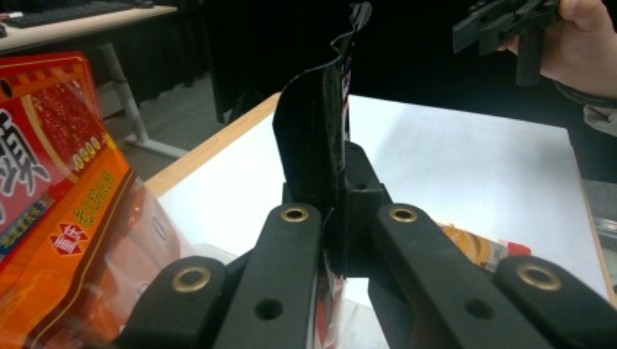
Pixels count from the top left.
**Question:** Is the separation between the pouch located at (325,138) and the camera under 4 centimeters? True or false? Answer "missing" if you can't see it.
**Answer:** false

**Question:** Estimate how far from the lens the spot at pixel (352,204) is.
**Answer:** 8 centimeters

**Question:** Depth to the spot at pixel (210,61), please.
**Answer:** 151 centimeters

